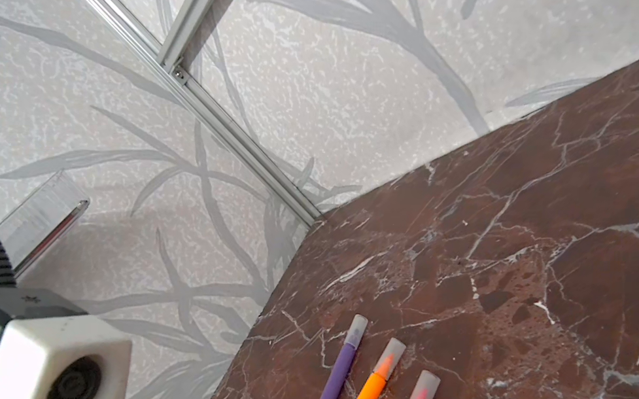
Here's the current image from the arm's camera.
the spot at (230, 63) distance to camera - 785 mm
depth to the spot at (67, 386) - 117 mm
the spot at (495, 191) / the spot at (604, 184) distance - 116 mm
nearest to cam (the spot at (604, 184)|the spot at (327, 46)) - the spot at (604, 184)
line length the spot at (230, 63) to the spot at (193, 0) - 113 mm
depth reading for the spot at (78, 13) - 781 mm
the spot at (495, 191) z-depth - 496 mm
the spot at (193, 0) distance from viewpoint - 696 mm
